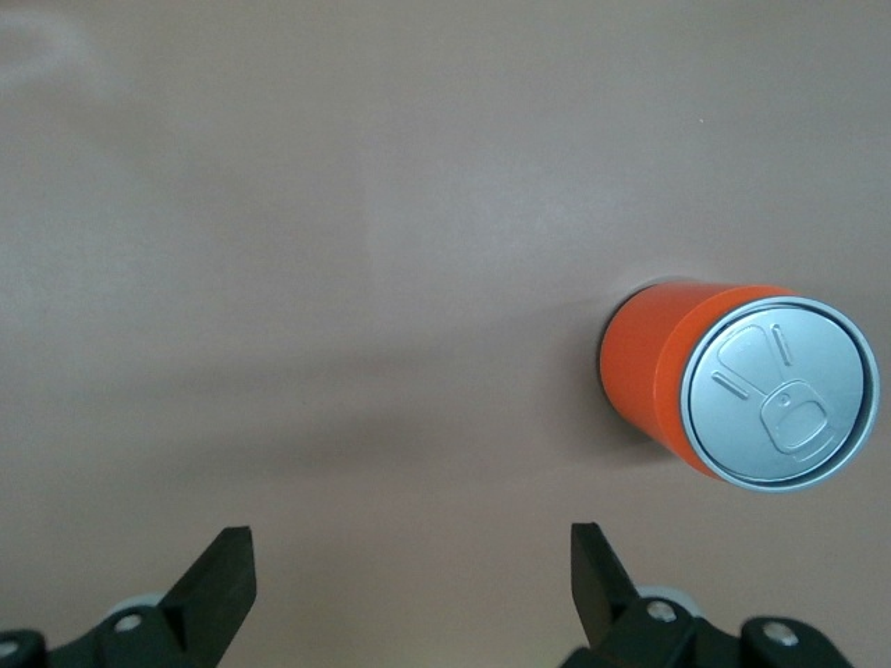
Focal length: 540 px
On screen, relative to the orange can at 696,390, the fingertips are lower.
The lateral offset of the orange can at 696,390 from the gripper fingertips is 9 inches to the right.
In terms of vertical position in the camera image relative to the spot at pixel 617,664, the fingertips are further up.
